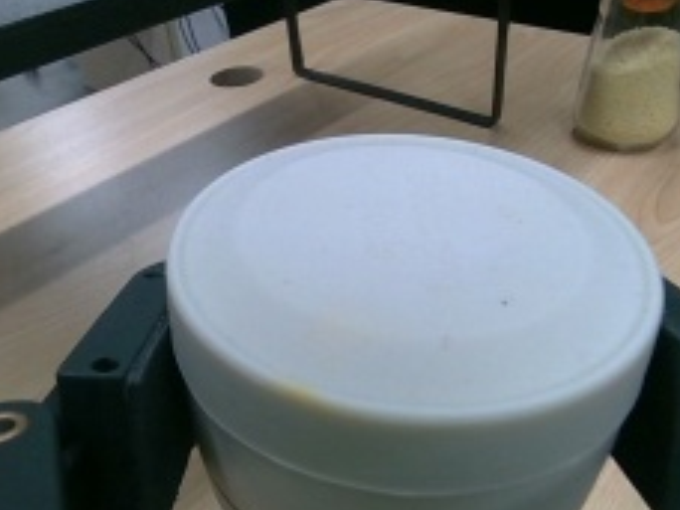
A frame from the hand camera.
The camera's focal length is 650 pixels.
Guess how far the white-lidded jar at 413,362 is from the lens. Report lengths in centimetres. ~6.4cm.
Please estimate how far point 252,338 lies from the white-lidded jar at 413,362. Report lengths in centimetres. ~1.6cm.
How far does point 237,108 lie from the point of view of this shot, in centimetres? ~54.4cm.
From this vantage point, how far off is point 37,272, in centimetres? ~36.1cm.
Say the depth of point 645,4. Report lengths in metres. ~0.387m.
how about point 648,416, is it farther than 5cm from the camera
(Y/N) Y.
